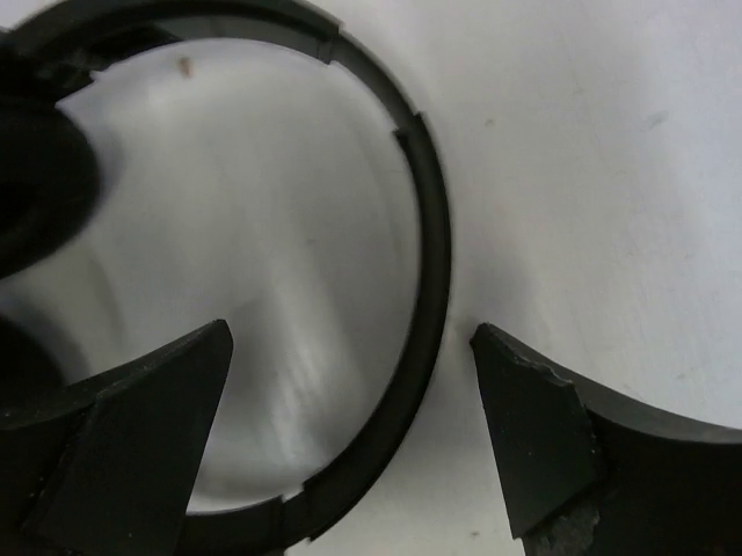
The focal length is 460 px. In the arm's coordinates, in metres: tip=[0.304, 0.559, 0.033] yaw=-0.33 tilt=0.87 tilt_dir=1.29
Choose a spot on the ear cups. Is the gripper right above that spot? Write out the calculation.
Ear cups: at (35, 174)
Going straight down, the gripper lands at: (352, 334)
Gap right in the image ≈ -0.091 m
Gap up in the image ≈ 0.048 m
Image right, in the arm's axes = (cos(yaw), sin(yaw)) = (cos(-0.33), sin(-0.33)) = (0.946, -0.324)
Image up, in the arm's axes = (-sin(yaw), cos(yaw)) = (0.324, 0.946)
Move = gap right * image right + gap up * image up = -0.091 * (0.946, -0.324) + 0.048 * (0.324, 0.946) = (-0.071, 0.075) m
Goal = tip + move = (0.304, 0.559) + (-0.071, 0.075) = (0.233, 0.634) m
Distance to move = sqrt((-0.071)^2 + 0.075^2) = 0.103 m
Lined up (within 0.02 m)? 0.103 >= 0.02, so no
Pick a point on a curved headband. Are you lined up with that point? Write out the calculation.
Curved headband: at (435, 232)
Going straight down, the gripper lands at: (352, 334)
Gap right in the image ≈ 0.027 m
Gap up in the image ≈ 0.033 m
Image right, in the arm's axes = (cos(yaw), sin(yaw)) = (cos(-0.33), sin(-0.33)) = (0.946, -0.324)
Image up, in the arm's axes = (-sin(yaw), cos(yaw)) = (0.324, 0.946)
Move = gap right * image right + gap up * image up = 0.027 * (0.946, -0.324) + 0.033 * (0.324, 0.946) = (0.036, 0.022) m
Goal = tip + move = (0.304, 0.559) + (0.036, 0.022) = (0.340, 0.581) m
Distance to move = sqrt(0.036^2 + 0.022^2) = 0.042 m
Lined up (within 0.02 m)? 0.042 >= 0.02, so no
